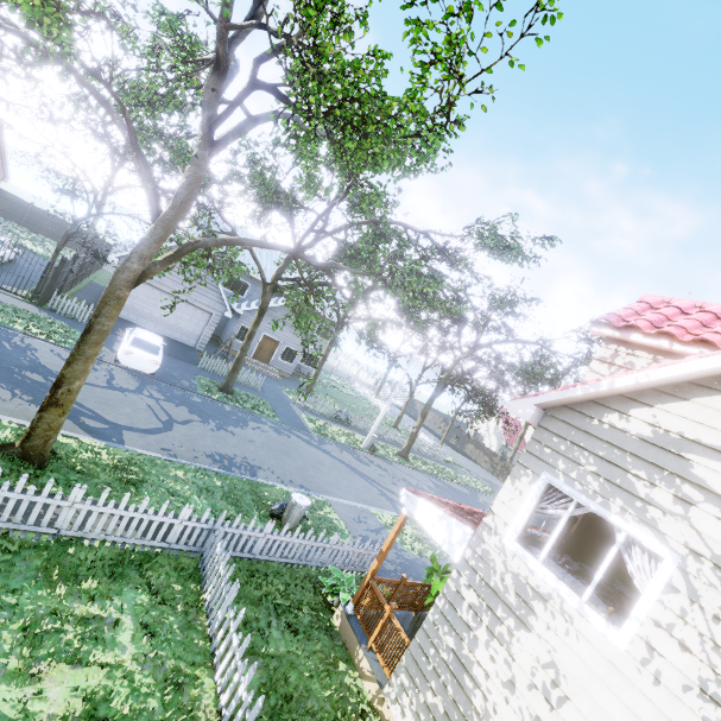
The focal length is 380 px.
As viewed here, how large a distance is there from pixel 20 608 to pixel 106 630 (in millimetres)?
1233

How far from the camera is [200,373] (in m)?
21.5

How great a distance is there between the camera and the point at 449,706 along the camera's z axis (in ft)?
19.8

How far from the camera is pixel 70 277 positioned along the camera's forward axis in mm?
22097

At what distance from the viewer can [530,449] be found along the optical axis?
668cm

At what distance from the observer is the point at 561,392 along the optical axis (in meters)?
6.38

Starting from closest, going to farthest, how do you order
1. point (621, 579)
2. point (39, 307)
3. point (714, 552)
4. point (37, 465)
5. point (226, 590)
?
point (714, 552) < point (226, 590) < point (621, 579) < point (37, 465) < point (39, 307)

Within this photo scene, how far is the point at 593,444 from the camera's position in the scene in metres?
5.93

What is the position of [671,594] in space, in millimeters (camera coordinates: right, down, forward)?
(3797, 2860, 4601)

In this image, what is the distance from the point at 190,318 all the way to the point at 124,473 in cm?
1492

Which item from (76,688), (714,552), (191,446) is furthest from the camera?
(191,446)

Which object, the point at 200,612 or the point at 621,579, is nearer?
the point at 200,612

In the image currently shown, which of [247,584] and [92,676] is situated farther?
[247,584]

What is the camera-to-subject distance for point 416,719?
20.9ft

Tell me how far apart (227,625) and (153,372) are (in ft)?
43.9

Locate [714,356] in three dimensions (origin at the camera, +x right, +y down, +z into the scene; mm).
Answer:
(4650, -44, 4977)

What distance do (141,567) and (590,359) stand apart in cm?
3015

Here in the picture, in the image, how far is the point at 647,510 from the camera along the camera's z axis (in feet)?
16.7

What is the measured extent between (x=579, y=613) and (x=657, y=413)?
9.89 feet

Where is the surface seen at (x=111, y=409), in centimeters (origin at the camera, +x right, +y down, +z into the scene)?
(-849, 166, 1294)

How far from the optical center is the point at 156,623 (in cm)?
650

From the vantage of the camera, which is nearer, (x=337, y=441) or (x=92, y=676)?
(x=92, y=676)

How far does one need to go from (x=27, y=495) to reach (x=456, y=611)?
25.4 ft
